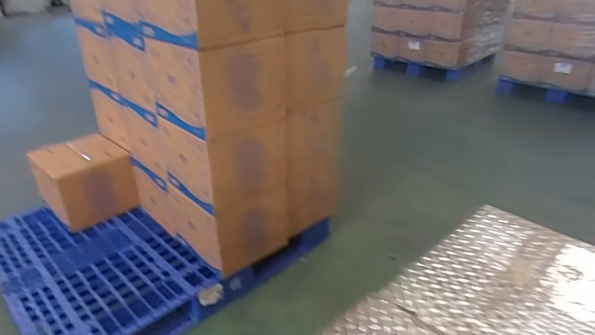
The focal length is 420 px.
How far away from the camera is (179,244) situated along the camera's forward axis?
1.817 metres

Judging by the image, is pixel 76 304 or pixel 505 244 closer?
pixel 505 244

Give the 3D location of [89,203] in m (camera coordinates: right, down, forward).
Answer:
(-0.933, 0.162, 1.865)

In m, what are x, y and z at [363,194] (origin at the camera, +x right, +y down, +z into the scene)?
(0.334, 0.136, 2.092)

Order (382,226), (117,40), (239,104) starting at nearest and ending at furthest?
(239,104) → (117,40) → (382,226)

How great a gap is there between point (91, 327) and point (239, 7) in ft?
3.764

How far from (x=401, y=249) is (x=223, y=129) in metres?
1.286

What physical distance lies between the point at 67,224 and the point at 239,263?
0.814m

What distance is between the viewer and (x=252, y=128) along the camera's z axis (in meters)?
1.480

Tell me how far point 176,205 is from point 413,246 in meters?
1.283

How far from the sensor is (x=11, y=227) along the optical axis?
186.8 centimetres

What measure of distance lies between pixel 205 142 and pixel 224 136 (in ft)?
0.215

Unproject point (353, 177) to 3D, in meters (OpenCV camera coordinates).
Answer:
(0.275, 0.051, 2.029)

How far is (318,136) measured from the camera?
5.819 ft

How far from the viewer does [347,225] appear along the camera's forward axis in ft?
6.814

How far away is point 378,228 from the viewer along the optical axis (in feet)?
7.107

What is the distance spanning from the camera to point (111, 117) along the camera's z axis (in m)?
1.926

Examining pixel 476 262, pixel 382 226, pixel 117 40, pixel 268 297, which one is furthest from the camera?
pixel 382 226

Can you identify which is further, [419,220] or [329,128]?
[419,220]

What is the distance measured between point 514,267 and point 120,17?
152.4 centimetres

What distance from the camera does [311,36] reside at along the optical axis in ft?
5.078

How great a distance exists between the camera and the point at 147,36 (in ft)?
4.475

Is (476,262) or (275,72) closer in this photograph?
(476,262)
